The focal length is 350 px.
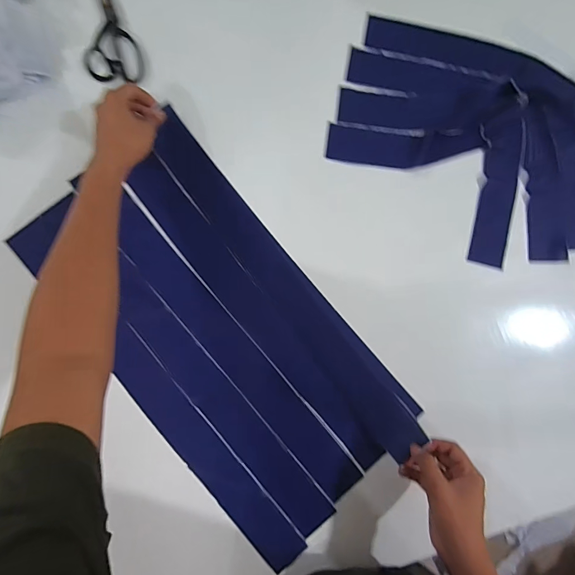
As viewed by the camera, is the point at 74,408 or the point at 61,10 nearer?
the point at 74,408

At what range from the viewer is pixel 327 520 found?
49.9 cm

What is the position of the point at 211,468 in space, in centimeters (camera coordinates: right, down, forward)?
(-10.5, 25.1, 48.8)

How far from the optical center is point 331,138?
21.13 inches

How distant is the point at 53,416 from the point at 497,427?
0.567m

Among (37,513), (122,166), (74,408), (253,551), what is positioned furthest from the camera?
(253,551)

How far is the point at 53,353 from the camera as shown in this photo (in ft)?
0.943

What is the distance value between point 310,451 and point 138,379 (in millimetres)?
263

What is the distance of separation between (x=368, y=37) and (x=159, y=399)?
63.7 centimetres

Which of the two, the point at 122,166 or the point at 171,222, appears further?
the point at 171,222

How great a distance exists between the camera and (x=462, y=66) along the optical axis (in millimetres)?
556

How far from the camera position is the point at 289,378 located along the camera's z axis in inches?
20.36

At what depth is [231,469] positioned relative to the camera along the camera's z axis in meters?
0.491

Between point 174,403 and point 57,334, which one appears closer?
point 57,334

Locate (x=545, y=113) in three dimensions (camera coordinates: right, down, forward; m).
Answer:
(0.396, -0.267, 0.540)

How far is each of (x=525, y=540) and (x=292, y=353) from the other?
4.979 ft

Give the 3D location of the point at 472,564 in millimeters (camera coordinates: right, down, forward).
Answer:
(199, 298, 379)

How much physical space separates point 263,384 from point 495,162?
49.1 centimetres

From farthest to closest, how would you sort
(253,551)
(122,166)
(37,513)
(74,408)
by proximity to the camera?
(253,551) > (122,166) > (74,408) > (37,513)

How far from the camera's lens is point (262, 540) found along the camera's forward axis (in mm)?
491

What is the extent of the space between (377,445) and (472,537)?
141mm

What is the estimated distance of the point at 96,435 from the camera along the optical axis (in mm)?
283

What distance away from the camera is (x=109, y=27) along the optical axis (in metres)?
0.523
